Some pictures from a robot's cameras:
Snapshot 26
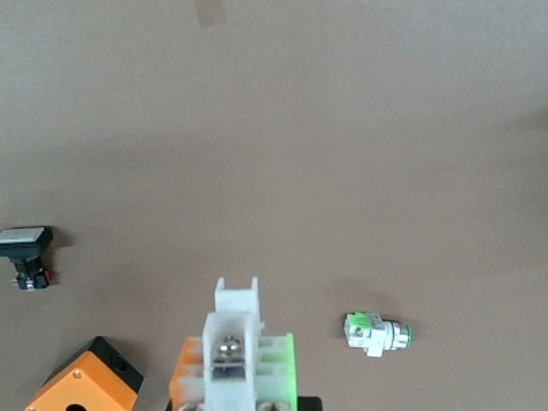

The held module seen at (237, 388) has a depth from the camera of 0.119 m.
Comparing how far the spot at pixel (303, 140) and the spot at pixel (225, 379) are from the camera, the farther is the spot at pixel (303, 140).
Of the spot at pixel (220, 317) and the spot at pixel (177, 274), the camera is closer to the spot at pixel (220, 317).
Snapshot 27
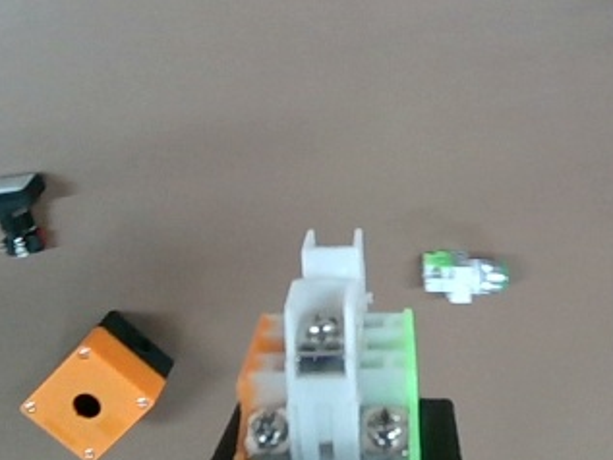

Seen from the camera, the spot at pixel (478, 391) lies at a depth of 0.648 m.
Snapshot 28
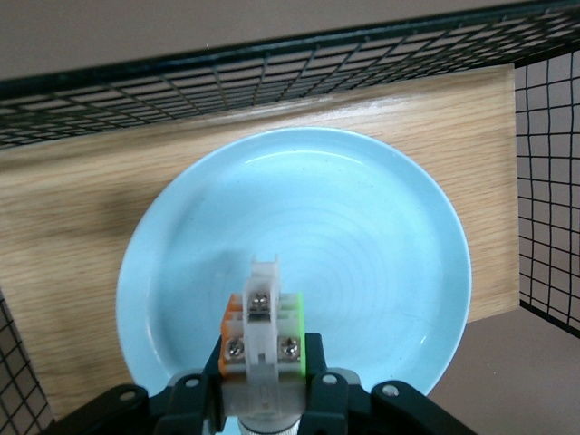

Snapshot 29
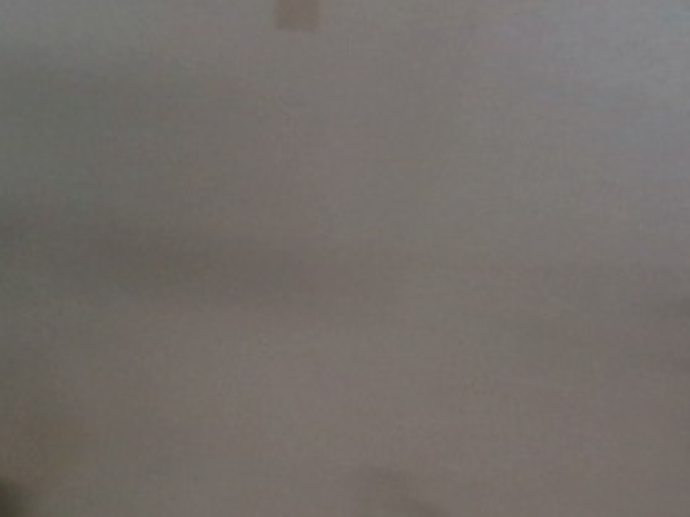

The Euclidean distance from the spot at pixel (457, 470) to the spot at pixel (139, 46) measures 0.317 m.
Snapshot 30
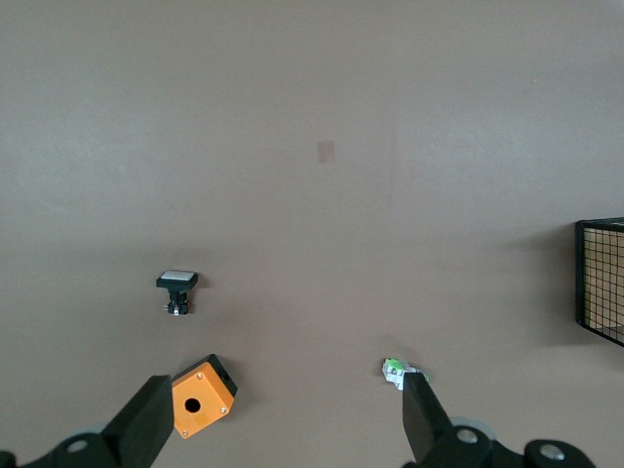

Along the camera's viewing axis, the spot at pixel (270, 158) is 0.560 m out.
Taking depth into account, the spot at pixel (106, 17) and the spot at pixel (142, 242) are 0.317 m apart.
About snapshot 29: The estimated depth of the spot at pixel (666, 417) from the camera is 0.596 m.
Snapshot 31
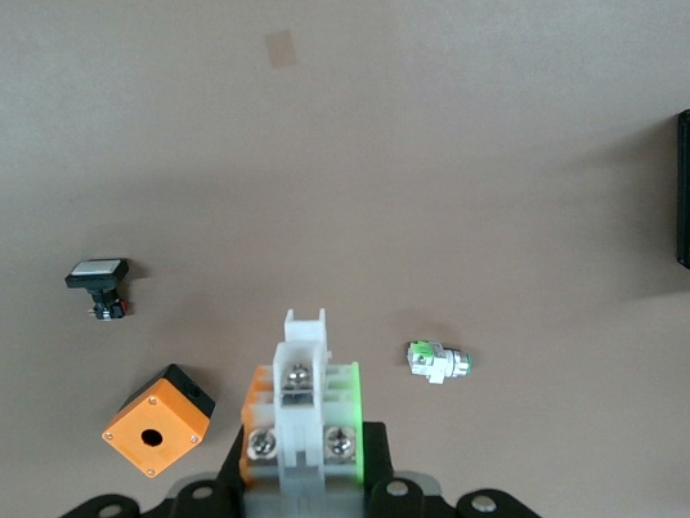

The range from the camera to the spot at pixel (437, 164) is 0.484 m.
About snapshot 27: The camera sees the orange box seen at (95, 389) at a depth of 0.600 m.
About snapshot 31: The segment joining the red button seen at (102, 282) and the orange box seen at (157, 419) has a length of 0.146 m.
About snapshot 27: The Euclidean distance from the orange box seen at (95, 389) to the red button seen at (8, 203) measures 0.155 m.
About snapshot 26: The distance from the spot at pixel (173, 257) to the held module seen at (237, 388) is 0.418 m.
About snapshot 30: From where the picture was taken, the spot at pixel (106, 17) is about 0.541 m away.
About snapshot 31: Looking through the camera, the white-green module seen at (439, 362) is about 0.513 m away.
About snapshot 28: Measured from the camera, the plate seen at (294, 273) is 0.198 m away.
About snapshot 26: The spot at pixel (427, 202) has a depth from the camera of 0.510 m.
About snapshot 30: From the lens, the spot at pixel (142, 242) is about 0.576 m away.
